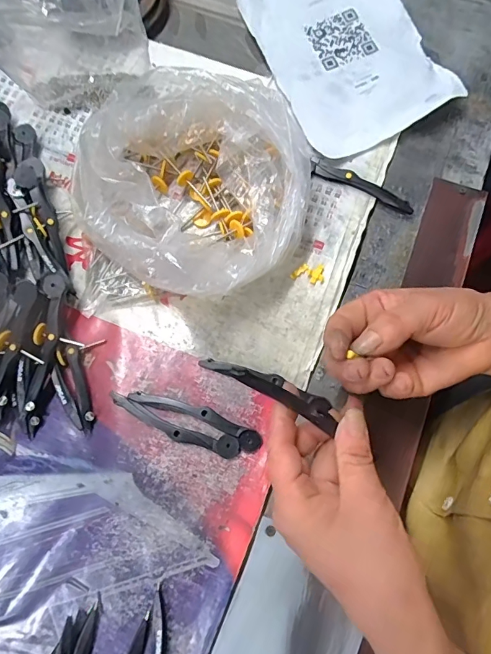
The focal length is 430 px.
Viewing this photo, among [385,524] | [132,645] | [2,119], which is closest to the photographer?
[385,524]

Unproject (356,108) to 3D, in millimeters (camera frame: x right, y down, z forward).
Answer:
(105, -205, 402)

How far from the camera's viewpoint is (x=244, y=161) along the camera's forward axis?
353mm

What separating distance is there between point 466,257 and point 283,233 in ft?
0.542

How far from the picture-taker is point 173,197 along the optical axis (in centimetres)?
39.4

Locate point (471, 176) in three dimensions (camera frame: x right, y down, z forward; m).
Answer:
(0.205, -0.137, 0.389)

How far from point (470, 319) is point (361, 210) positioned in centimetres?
14.9

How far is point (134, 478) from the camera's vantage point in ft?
1.110

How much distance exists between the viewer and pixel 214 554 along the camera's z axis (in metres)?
0.327

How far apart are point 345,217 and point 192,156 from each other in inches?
5.91

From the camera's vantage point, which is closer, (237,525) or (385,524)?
(385,524)

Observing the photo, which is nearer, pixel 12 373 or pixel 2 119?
pixel 12 373

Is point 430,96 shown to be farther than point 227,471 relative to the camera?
Yes

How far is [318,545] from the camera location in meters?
0.230

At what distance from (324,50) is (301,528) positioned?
0.425 metres

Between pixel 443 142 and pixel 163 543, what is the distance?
0.425 meters

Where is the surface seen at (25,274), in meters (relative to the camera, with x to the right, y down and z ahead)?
(-0.194, -0.047, 0.378)

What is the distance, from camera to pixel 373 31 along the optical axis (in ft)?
1.365

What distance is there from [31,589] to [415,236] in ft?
1.380

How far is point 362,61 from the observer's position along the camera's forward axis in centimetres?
41.4

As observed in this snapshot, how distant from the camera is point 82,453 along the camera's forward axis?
1.126 ft

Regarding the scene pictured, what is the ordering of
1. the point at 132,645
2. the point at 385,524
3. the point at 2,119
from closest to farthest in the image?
the point at 385,524 → the point at 132,645 → the point at 2,119

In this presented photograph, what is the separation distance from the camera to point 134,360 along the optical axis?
36.2 cm
